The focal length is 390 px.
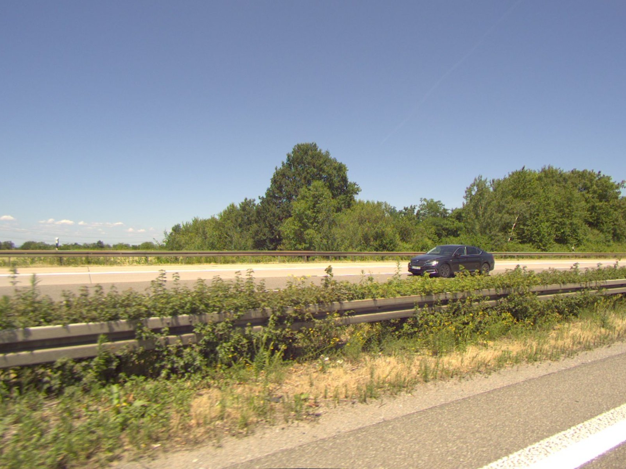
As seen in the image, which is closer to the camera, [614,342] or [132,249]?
[614,342]

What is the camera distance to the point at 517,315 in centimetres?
674

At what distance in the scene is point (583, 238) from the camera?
2181 inches

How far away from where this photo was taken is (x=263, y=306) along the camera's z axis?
419 cm

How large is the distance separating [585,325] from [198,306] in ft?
21.6

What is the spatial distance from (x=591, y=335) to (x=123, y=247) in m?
19.7

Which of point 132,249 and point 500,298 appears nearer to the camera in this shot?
point 500,298

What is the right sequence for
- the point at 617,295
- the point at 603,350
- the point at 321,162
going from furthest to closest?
the point at 321,162, the point at 617,295, the point at 603,350

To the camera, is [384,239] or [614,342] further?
[384,239]

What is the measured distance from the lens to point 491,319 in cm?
629

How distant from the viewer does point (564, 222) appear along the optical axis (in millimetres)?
52842

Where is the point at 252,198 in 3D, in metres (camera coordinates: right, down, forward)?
(-11.78, -6.69, 74.03)

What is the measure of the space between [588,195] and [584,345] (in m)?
69.7

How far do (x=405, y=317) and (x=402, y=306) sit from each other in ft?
0.54

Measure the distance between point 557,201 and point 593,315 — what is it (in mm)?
53083

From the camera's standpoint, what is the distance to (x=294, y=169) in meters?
59.7

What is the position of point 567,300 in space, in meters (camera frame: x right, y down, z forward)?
(5.02, 1.26, 7.68)

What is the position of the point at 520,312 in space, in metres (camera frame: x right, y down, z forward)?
(3.59, 1.29, 6.70)

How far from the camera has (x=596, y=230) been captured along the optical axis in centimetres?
5667

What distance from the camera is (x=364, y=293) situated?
5.13m

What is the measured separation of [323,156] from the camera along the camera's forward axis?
61.0 metres

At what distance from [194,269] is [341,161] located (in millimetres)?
48484

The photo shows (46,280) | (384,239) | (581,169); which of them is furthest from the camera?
(581,169)
